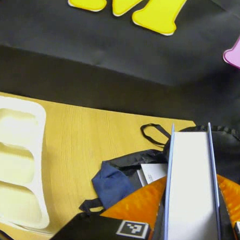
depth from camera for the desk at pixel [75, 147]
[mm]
Estimated at 479 mm.

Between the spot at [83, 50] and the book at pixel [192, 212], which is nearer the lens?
Going with the book at pixel [192, 212].

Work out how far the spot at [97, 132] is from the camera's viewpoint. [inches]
It's 22.0 in away.

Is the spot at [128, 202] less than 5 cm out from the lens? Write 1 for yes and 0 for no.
0

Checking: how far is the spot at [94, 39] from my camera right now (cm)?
44.3 cm or so.

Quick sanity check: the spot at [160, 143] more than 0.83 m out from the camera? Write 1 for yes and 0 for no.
0

